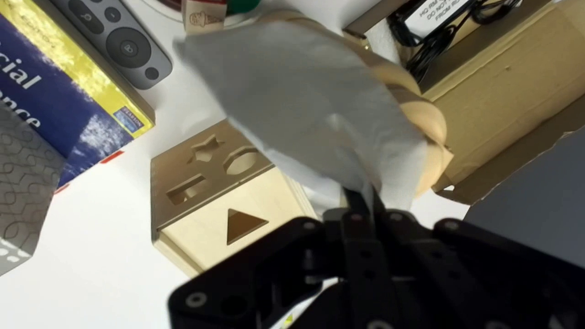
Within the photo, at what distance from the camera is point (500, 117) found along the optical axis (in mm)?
428

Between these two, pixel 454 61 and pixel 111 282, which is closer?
pixel 454 61

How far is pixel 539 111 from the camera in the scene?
423mm

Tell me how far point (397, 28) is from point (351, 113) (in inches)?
10.50

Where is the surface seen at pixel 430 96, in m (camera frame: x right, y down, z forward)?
(0.174, -0.089, 0.432)

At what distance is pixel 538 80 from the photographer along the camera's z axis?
42.3 cm

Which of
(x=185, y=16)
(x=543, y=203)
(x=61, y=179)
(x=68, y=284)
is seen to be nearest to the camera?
(x=185, y=16)

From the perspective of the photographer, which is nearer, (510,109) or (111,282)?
(510,109)

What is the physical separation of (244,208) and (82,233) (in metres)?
0.248

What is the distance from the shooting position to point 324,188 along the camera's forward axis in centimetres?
16.3

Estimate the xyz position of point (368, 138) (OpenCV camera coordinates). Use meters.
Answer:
(0.036, -0.014, 0.166)

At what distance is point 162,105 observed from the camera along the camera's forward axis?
36.8cm

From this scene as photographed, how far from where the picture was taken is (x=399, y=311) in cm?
7.6

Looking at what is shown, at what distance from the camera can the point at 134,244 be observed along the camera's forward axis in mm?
461

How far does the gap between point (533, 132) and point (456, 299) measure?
1.434 feet

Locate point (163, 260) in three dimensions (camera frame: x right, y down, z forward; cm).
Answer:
(-19.4, 14.0, 49.5)

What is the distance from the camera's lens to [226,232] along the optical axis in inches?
12.94

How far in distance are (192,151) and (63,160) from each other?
0.399ft

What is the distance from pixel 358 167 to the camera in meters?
0.159

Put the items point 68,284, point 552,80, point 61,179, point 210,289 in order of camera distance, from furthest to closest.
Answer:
point 68,284 → point 552,80 → point 61,179 → point 210,289

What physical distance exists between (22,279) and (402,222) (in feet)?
1.681

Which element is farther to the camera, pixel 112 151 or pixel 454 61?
pixel 454 61

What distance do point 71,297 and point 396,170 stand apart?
0.514m
